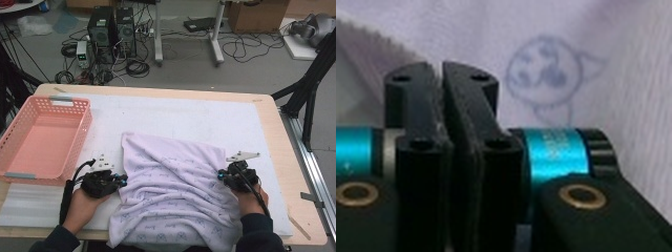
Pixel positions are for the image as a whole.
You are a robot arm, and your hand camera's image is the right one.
Question: The point at (x=436, y=132) — depth?
Answer: 8.0 centimeters

Question: Can you tell how far the point at (x=438, y=58) is from the camera?
Answer: 10.8 centimeters

Question: How much distance separates the camera from the point at (x=401, y=8)?
Answer: 11.5 centimeters

Question: From the camera, how far is the point at (x=520, y=186)?
Answer: 7.9 centimeters

Question: Need depth of the point at (x=423, y=122) from the camera.
Answer: 8.1 centimeters

Question: How much distance separates the camera from the point at (x=465, y=134)?
Answer: 8.1 centimeters

Question: Find the real distance, not the image one, between the point at (x=505, y=60) and the point at (x=436, y=132).
Answer: 4.0 centimeters

